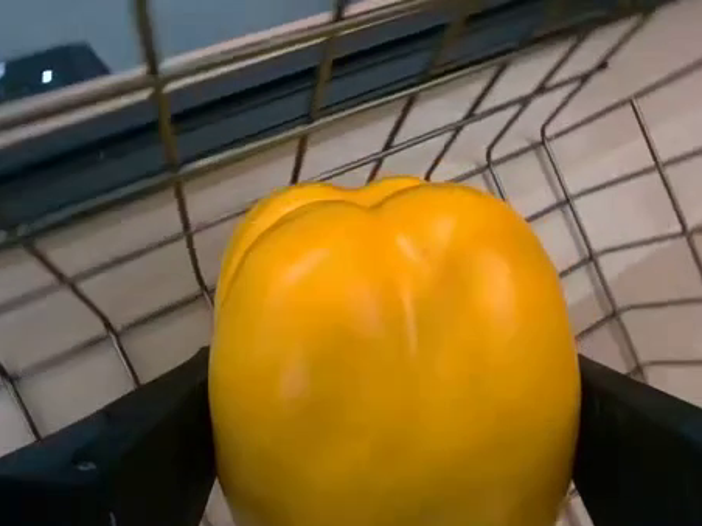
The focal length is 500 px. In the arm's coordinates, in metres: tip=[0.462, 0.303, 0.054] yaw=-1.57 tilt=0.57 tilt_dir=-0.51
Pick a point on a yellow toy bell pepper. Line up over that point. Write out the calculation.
Yellow toy bell pepper: pixel (390, 365)
Spot straight below the gripper: (395, 372)
Error right in the picture ≈ -0.010 m
Error up in the picture ≈ 0.002 m
Picture right, in the arm's axes = (cos(yaw), sin(yaw)) = (cos(-1.57), sin(-1.57)) = (0.001, -1.000)
Picture up, in the arm's axes = (-sin(yaw), cos(yaw)) = (1.000, 0.001)
Move = error right * picture right + error up * picture up = -0.010 * (0.001, -1.000) + 0.002 * (1.000, 0.001) = (0.002, 0.010) m
Goal = tip + move = (0.462, 0.303) + (0.002, 0.010) = (0.464, 0.313) m
Length of the move = sqrt(0.002^2 + 0.010^2) = 0.010 m
Lined up already (within 0.02 m)? 0.010 < 0.02, so yes
